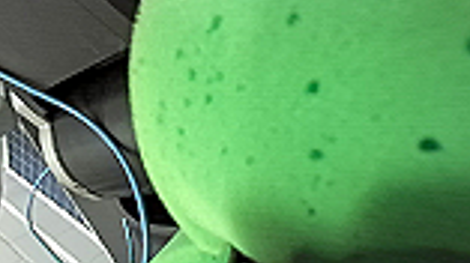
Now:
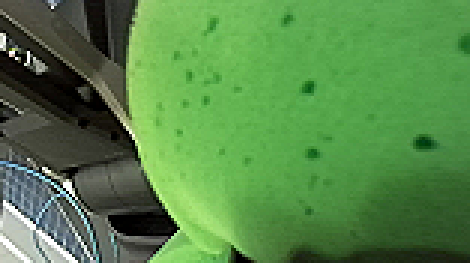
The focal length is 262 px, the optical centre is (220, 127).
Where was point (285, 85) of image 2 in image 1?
moved
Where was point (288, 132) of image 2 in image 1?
moved
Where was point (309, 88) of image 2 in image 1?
moved
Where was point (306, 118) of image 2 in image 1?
moved
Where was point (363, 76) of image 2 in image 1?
moved
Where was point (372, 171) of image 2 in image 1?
moved
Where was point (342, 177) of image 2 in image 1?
moved
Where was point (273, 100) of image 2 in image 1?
moved
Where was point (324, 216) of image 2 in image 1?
moved
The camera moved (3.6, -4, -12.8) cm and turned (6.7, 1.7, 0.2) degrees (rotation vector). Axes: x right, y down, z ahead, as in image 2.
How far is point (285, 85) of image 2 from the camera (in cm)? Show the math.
In image 1: it moved, so can't triangulate
Depth by eye: about 5.3 cm
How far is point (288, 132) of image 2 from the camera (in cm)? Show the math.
In image 1: it moved, so can't triangulate
Depth by eye: about 5.5 cm
